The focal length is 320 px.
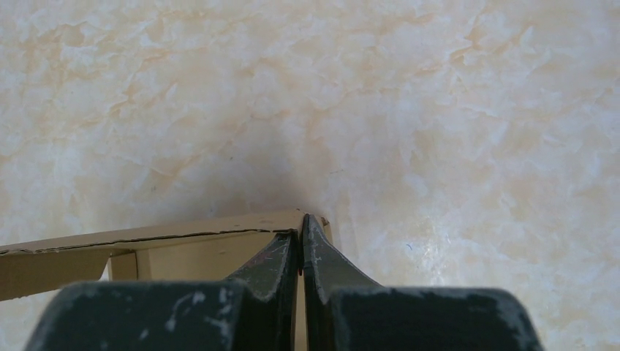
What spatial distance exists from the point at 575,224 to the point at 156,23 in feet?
1.48

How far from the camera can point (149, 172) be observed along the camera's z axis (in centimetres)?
32.2

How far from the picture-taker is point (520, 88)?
287 mm

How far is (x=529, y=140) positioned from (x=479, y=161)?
0.05 metres

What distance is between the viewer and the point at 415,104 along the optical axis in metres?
0.30

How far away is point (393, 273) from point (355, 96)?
16.9cm

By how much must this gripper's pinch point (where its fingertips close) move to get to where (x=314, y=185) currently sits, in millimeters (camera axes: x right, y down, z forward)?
(8, -13, 152)

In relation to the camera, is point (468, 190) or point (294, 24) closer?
point (468, 190)

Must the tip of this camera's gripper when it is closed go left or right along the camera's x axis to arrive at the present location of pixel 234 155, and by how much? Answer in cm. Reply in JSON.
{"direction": "left", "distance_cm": 7.1}

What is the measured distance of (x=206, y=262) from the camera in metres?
0.30

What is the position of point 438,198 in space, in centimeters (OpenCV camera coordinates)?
(11.6, 1.9, 28.7)

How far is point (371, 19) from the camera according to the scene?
0.31m

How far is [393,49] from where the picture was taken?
0.998 ft

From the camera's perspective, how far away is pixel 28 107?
34.6 cm

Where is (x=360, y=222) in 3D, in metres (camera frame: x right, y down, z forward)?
(0.046, 0.042, 0.293)

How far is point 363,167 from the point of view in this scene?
0.30 metres

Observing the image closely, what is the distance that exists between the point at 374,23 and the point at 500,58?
122 millimetres

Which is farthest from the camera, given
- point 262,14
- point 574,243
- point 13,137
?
point 13,137

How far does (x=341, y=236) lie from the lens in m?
0.29

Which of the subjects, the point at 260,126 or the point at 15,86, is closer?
the point at 260,126

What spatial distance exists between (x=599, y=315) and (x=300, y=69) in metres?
0.34

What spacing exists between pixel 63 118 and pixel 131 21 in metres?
0.13

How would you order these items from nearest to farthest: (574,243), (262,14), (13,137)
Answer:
(574,243) < (262,14) < (13,137)

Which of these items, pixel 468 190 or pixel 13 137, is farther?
pixel 13 137

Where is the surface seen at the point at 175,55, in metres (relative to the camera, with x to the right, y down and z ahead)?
(-0.142, -0.128, 0.331)

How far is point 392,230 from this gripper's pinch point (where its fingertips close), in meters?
0.16

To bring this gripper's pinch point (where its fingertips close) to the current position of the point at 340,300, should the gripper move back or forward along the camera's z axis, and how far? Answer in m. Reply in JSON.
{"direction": "back", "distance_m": 0.113}
